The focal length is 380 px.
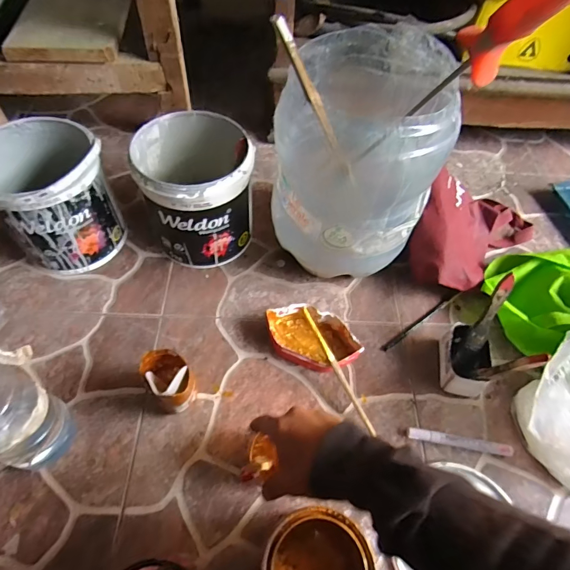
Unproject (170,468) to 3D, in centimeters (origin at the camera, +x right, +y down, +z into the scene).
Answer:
(-15.3, 24.5, 51.1)

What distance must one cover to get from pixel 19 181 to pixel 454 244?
2.409 ft

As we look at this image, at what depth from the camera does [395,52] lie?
56.0 centimetres

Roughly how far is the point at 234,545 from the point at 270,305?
0.344 meters

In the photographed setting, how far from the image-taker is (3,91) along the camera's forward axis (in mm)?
743

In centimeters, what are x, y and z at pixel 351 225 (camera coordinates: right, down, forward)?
(9.2, -8.2, 53.1)

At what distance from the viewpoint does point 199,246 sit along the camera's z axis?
0.645 m

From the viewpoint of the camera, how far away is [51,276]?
2.192 ft

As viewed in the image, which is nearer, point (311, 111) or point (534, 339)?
point (311, 111)

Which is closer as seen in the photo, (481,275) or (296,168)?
(296,168)

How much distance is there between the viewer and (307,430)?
336 mm

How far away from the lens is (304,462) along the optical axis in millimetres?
325

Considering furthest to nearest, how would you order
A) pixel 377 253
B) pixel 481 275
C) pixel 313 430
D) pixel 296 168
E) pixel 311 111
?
pixel 481 275 > pixel 377 253 > pixel 296 168 > pixel 311 111 > pixel 313 430

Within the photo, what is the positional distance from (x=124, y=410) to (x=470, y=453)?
49.7cm

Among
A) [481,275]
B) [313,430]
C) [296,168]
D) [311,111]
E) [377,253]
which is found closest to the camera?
[313,430]

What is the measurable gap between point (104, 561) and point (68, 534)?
0.184 ft

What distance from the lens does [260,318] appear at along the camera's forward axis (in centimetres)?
64.4

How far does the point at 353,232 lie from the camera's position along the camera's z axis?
0.540m

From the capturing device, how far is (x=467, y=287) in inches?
25.87

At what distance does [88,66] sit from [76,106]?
29.4 centimetres

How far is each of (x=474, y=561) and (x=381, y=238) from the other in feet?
1.324

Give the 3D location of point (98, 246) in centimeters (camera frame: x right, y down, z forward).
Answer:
(-31.9, -6.6, 65.9)

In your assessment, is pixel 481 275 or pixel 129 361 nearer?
pixel 129 361
